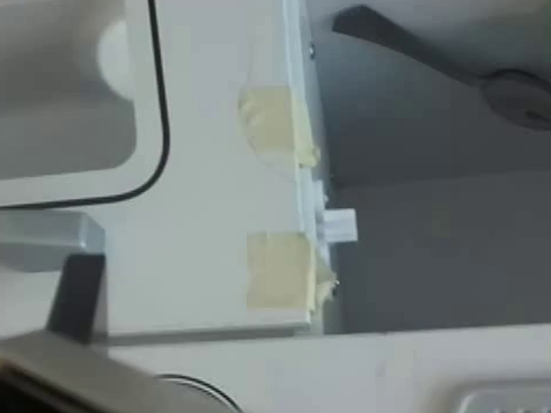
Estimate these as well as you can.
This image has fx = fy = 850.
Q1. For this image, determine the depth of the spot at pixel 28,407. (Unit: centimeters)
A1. About 10.8 cm.

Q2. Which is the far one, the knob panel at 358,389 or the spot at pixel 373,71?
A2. The spot at pixel 373,71.

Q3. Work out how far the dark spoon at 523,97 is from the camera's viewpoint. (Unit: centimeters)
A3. About 45.6 cm.

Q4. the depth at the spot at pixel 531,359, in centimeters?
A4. About 24.2 cm.

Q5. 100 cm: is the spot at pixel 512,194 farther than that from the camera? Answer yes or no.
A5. No.

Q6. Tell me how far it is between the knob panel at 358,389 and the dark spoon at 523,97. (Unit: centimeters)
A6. About 26.0 cm.

